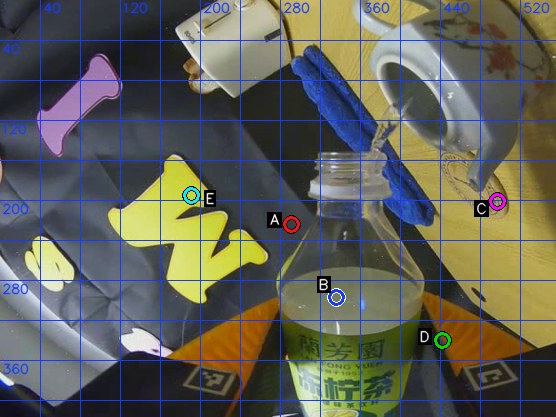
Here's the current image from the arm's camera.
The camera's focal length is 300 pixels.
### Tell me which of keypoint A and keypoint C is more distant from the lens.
Keypoint A is more distant.

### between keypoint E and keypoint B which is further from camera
Keypoint E is deeper.

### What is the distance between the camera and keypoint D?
8.3 cm.

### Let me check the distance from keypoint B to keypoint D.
Approximately 4.3 cm.

